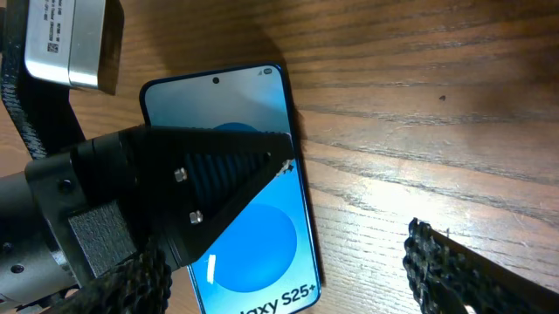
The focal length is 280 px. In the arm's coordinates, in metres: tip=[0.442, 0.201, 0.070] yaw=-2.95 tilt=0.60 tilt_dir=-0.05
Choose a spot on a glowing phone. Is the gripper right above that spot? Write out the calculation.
Glowing phone: at (255, 271)
Going straight down, the gripper lands at: (355, 184)
Gap right in the image ≈ -0.047 m
Gap up in the image ≈ -0.058 m
Image right, in the arm's axes = (cos(yaw), sin(yaw)) = (cos(-2.95), sin(-2.95)) = (-0.982, -0.190)
Image up, in the arm's axes = (-sin(yaw), cos(yaw)) = (0.190, -0.982)
Move = gap right * image right + gap up * image up = -0.047 * (-0.982, -0.190) + (-0.058) * (0.190, -0.982) = (0.035, 0.066) m
Goal = tip + move = (0.442, 0.201) + (0.035, 0.066) = (0.477, 0.267) m
Distance to move = sqrt(0.035^2 + 0.066^2) = 0.075 m
Lined up (within 0.02 m)? 0.075 >= 0.02, so no
